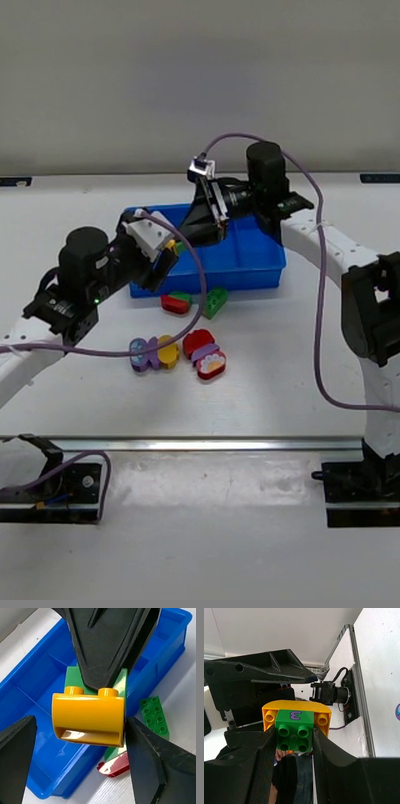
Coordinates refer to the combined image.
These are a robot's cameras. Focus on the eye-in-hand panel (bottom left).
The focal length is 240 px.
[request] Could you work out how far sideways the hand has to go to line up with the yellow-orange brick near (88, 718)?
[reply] Compared with the fingertips, the yellow-orange brick near (88, 718) sits off to the side by 0.6 centimeters to the right.
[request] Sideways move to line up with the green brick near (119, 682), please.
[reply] For the fingers to line up with the green brick near (119, 682), the hand should shift 2.1 centimeters to the right.
